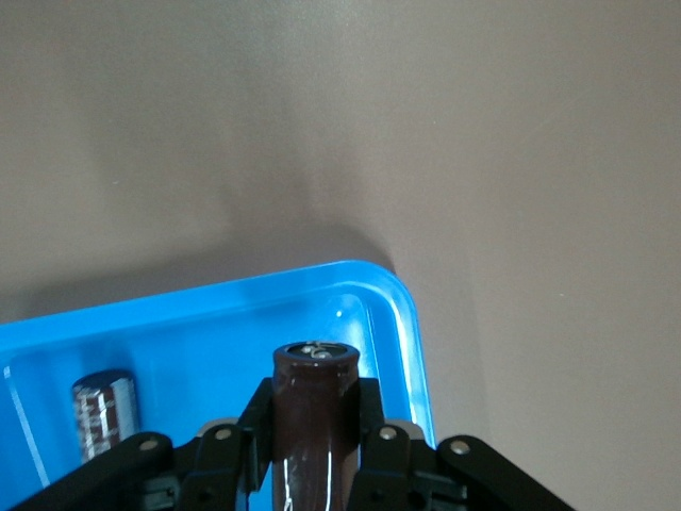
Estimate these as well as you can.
camera-to-surface at (305, 204) distance - 0.24 m
range to the tray near (409, 320) - 0.22 m
which nearer the dark brown electrolytic capacitor near (314, 410) or the surface at (195, 99) - The dark brown electrolytic capacitor near (314, 410)
3D dist the dark brown electrolytic capacitor near (314, 410) to the surface at (195, 99) - 0.18 m
